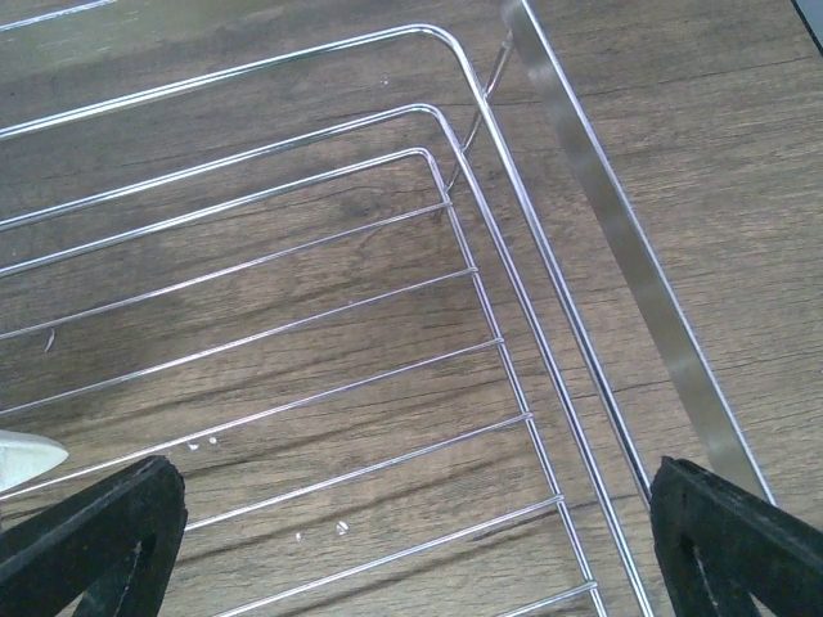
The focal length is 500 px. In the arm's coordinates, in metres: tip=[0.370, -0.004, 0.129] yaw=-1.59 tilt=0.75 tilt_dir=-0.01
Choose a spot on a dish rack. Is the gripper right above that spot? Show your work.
Dish rack: at (670, 327)
Where the gripper would land: (420, 480)
Offset right in the image ≈ 0.054 m
Offset up in the image ≈ 0.033 m
Image right, in the arm's axes = (cos(yaw), sin(yaw)) = (cos(-1.59), sin(-1.59)) = (-0.019, -1.000)
Image up, in the arm's axes = (-sin(yaw), cos(yaw)) = (1.000, -0.019)
Move = offset right * image right + offset up * image up = 0.054 * (-0.019, -1.000) + 0.033 * (1.000, -0.019) = (0.032, -0.055) m
Goal = tip + move = (0.370, -0.004) + (0.032, -0.055) = (0.402, -0.059) m
Distance to move = sqrt(0.032^2 + (-0.055)^2) = 0.064 m
Lined up (within 0.02 m)? 0.064 >= 0.02, so no
